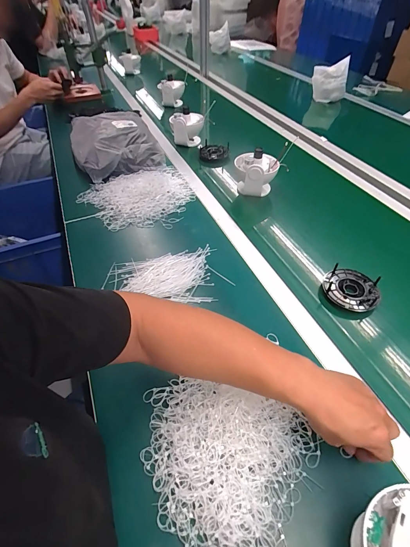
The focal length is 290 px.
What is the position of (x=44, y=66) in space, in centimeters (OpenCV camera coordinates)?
(-113.4, -146.0, 205.2)

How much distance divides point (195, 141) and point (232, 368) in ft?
3.038

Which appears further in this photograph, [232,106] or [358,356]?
[232,106]

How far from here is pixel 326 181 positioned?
85.3 centimetres

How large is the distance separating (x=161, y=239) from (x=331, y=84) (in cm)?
115.8

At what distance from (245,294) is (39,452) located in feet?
1.345

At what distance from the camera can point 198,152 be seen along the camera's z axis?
104.9 cm

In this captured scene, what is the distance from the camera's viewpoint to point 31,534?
199 mm

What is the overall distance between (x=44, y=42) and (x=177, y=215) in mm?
2061

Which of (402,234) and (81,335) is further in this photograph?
(402,234)

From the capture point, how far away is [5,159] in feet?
4.099

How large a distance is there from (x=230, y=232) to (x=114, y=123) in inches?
22.45

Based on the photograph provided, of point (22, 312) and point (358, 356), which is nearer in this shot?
point (22, 312)

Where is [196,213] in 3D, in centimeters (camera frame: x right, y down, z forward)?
(-2.2, -15.8, 76.2)

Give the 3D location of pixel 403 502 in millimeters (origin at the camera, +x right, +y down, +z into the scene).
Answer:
(202, 234, 296)

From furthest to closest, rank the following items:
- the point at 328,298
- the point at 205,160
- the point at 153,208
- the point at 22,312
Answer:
1. the point at 205,160
2. the point at 153,208
3. the point at 328,298
4. the point at 22,312

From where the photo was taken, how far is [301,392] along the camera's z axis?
32.3cm

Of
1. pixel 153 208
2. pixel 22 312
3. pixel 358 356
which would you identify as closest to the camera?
pixel 22 312

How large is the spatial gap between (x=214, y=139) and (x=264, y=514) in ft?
3.533

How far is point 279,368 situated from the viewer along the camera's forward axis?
0.331 meters

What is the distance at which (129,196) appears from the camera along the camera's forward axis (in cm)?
78.8

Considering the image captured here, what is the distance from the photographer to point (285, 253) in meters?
0.651

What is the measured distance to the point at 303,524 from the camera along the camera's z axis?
33.5 cm
